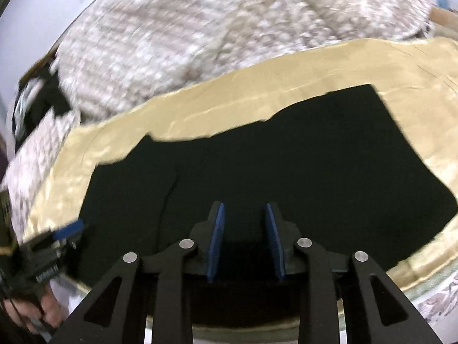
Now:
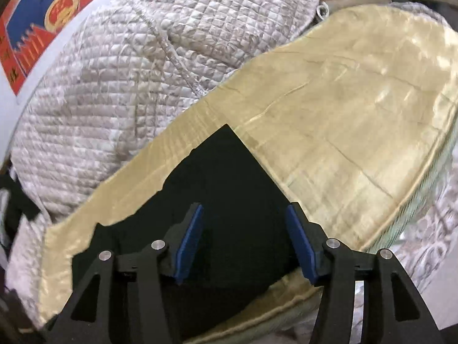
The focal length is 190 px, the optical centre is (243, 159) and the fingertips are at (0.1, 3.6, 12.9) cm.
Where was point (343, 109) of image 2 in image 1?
[456, 126]
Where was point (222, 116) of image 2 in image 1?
[340, 76]
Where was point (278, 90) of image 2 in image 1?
[396, 79]
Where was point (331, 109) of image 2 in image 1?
[448, 121]
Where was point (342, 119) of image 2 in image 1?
[457, 135]
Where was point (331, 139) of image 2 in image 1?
[451, 146]
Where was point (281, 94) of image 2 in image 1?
[400, 84]
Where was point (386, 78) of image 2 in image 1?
out of view
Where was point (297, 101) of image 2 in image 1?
[418, 98]
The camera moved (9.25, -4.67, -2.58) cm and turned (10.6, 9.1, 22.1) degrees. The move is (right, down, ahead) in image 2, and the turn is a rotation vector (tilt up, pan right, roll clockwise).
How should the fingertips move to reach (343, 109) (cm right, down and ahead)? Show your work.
In image 1: (456, 126)
Lens distortion: too large to triangulate
Estimated depth ~ 18.3 cm
Right of the camera ~ 10.9 cm
Down from the camera ~ -5.5 cm
From the fingertips = (right, down, depth) - fingertips = (10.9, -5.5, 18.3) - (0.1, 3.6, 12.9) = (10.8, -9.1, 5.4) cm
Would closing now pinch that exact spot? no
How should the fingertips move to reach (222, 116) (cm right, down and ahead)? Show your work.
In image 1: (340, 76)
Lens distortion: too large to triangulate
Estimated depth ~ 32.3 cm
Right of the camera ~ -3.6 cm
Down from the camera ~ -7.5 cm
From the fingertips = (right, down, depth) - fingertips = (-3.6, -7.5, 32.3) - (0.1, 3.6, 12.9) = (-3.7, -11.1, 19.4) cm
Would closing now pinch that exact spot? no
